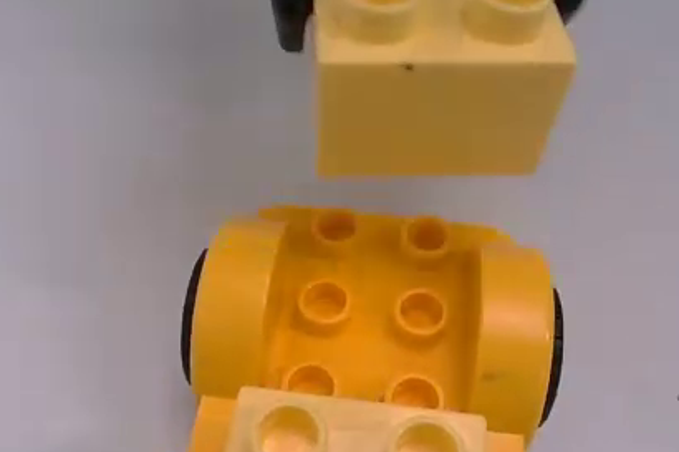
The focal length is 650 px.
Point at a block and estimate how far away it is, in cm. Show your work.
Pixel: (436, 111)
Opposite edges: (316, 47), (572, 45)
Size in pixels = sqrt((572 - 316)^2 + (47 - 45)^2) = 256 px
True size: about 3.2 cm
Depth = focal length * true size / size in pixels = 650 * 3.2 / 256 = 8.1 cm
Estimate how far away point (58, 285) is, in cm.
13.9
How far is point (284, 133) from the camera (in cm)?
16.4
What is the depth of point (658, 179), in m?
0.156
